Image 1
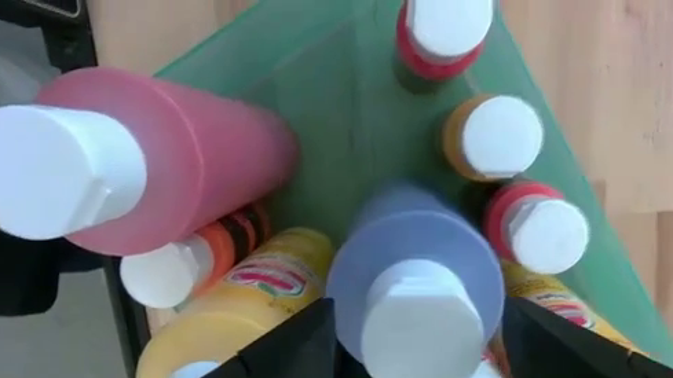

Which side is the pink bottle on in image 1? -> left
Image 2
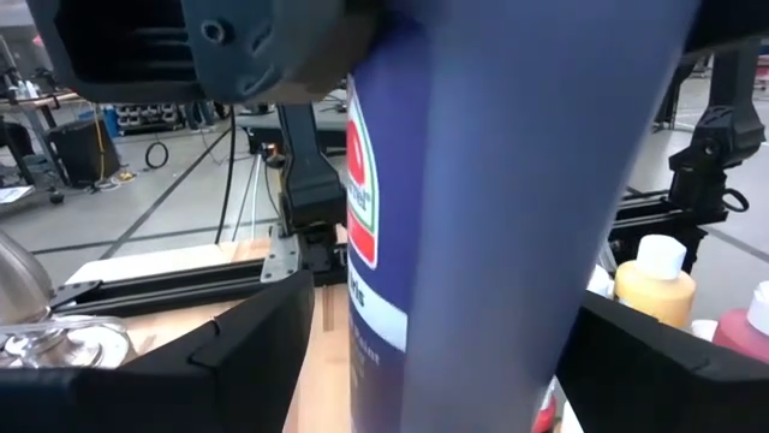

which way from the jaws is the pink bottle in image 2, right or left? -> right
